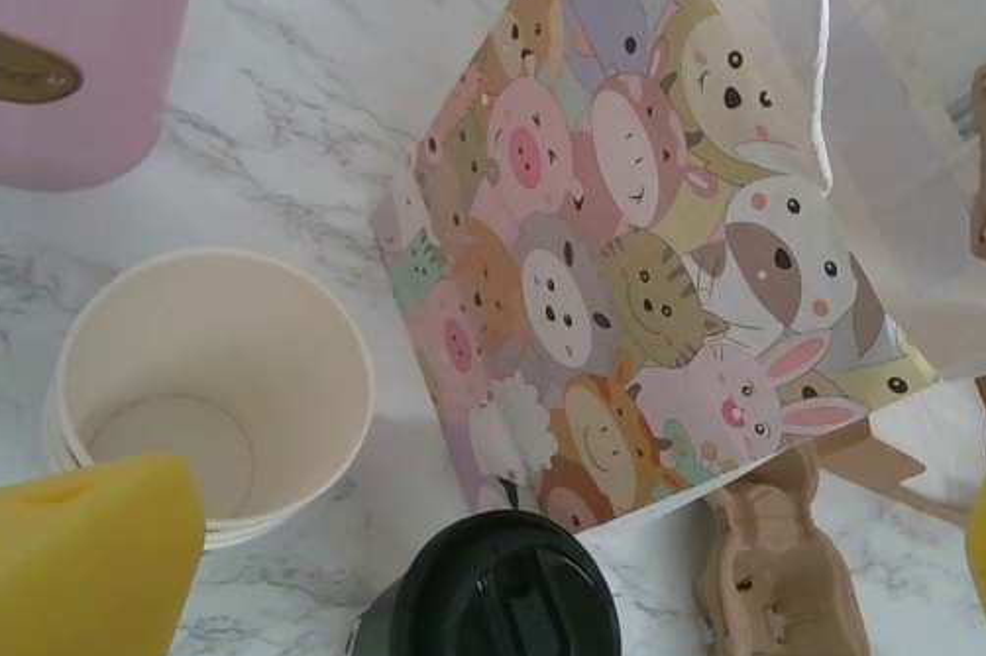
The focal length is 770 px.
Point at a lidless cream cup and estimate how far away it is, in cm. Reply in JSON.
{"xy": [211, 395], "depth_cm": 31.5}
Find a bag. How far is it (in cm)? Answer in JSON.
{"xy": [700, 248], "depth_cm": 25.5}
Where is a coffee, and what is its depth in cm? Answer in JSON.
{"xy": [488, 631], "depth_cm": 25.1}
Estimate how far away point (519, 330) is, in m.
0.345
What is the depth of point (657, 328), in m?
0.278
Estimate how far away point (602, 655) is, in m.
0.272
